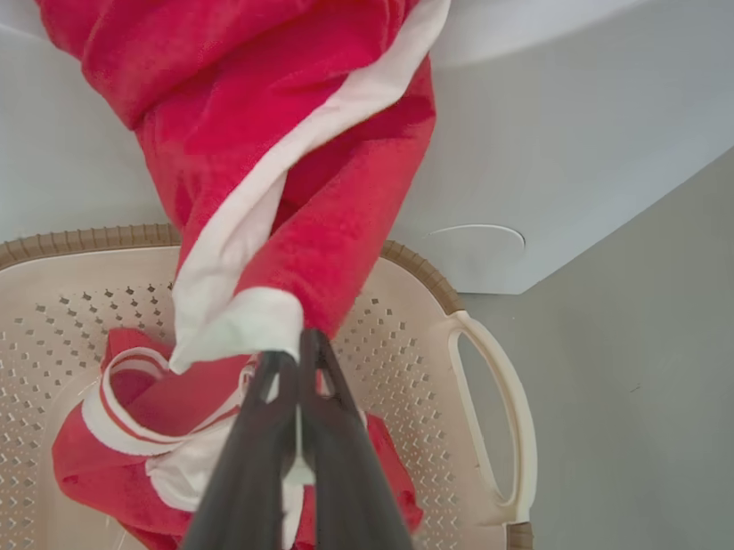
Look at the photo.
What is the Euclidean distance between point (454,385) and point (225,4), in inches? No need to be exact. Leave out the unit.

9

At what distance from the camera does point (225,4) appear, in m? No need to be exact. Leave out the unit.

0.11

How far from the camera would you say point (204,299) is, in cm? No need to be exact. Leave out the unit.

11

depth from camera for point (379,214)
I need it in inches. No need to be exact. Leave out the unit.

5

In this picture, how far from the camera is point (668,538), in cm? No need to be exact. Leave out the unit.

38

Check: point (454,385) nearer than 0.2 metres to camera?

nope

